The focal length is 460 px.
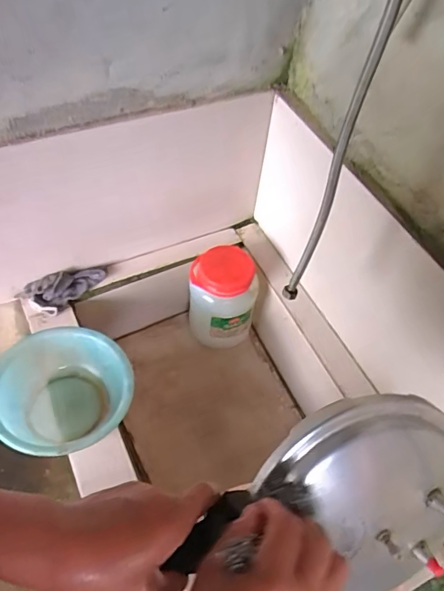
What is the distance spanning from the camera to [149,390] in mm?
1222

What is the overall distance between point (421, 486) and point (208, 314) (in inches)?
32.24

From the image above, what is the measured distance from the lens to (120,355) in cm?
90.9

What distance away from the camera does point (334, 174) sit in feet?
1.95

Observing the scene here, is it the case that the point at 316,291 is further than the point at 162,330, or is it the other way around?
the point at 162,330

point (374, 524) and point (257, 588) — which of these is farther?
point (374, 524)

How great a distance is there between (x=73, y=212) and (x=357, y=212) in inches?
24.50

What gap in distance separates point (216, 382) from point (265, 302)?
0.837ft

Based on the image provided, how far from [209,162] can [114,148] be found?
224 mm

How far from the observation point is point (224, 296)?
1.13 meters

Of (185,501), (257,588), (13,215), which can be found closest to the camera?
(257,588)

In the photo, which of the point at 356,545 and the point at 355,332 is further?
the point at 355,332

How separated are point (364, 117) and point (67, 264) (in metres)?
0.76

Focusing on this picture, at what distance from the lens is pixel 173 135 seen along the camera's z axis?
3.098ft

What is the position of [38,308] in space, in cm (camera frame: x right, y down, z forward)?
(-42.5, 3.1, 107.1)

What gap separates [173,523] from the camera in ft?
1.08

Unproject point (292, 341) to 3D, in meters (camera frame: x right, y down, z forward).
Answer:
(0.190, 0.125, 1.249)

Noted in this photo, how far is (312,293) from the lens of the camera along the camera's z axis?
105.3 cm

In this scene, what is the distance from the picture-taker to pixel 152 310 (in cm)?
130.0

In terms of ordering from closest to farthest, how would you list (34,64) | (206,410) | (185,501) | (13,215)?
(185,501)
(34,64)
(13,215)
(206,410)

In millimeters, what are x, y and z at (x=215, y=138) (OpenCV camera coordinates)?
(-14, -336, 987)

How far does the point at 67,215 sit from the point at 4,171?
19.0cm

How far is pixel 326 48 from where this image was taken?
90.0 centimetres
